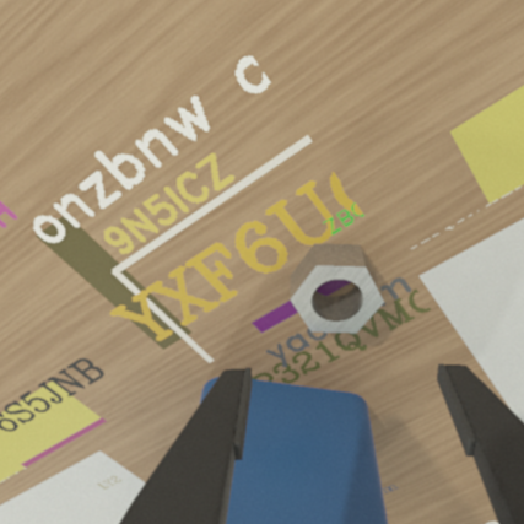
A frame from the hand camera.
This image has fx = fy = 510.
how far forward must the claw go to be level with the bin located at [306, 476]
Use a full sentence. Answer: To be level with the bin located at [306, 476], the gripper must still advance 3.6 centimetres.
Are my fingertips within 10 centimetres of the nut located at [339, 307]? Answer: Yes.
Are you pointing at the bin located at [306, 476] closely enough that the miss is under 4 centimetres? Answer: No.
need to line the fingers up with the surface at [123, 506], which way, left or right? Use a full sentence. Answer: Relative to the end effector, the surface at [123, 506] falls on the left.
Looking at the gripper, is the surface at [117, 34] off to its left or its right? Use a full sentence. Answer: To line up with the surface at [117, 34], the gripper must shift left.
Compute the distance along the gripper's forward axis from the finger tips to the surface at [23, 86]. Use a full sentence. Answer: The fingertips would draw level with the surface at [23, 86] after a forward move of 6.7 centimetres.
